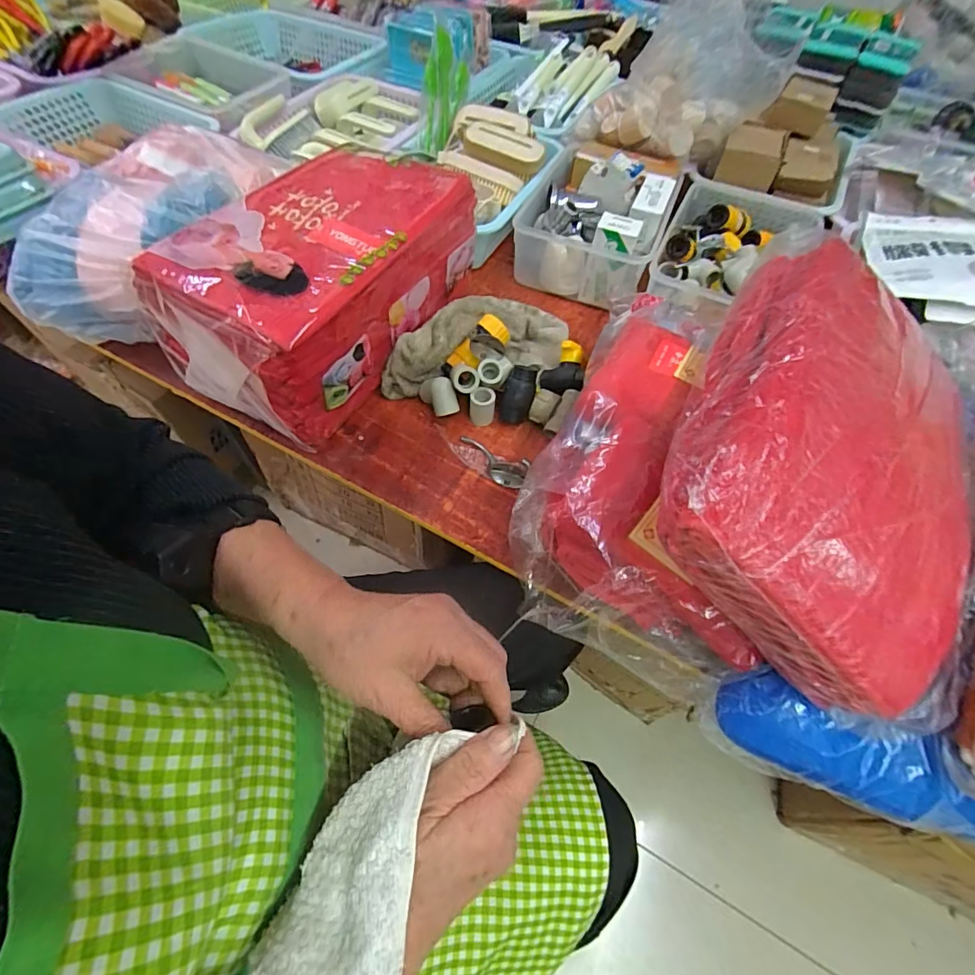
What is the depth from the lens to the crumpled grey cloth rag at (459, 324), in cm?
56.3
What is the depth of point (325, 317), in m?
0.437
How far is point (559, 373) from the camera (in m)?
0.506
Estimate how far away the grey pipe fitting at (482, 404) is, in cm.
51.4
